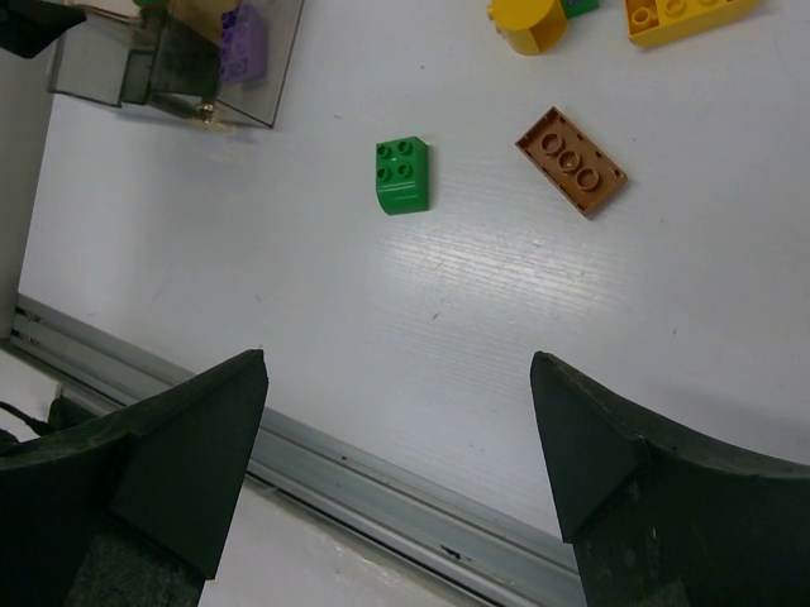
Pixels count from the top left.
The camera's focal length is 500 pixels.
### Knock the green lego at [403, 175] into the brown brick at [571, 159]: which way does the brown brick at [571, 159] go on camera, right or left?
right

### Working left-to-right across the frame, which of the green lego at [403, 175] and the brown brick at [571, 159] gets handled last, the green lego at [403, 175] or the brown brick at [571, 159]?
the brown brick

